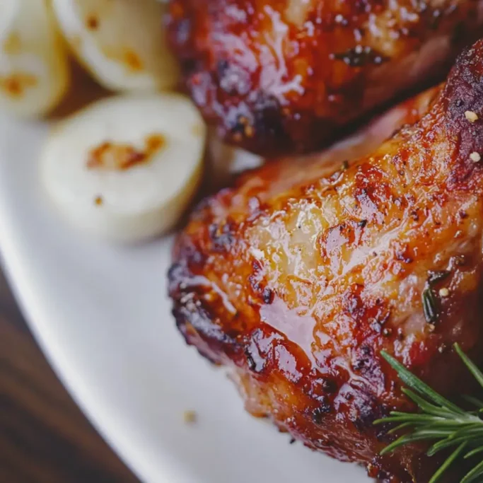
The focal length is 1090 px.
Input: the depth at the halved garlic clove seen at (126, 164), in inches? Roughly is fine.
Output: 8 in
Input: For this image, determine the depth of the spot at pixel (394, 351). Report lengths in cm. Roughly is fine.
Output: 16 cm
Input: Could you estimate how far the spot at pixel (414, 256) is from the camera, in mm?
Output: 158 mm
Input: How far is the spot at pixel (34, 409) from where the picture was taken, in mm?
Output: 219 mm
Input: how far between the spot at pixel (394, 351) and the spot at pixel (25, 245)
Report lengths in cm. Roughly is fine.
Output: 8 cm
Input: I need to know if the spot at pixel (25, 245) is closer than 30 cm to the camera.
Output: yes
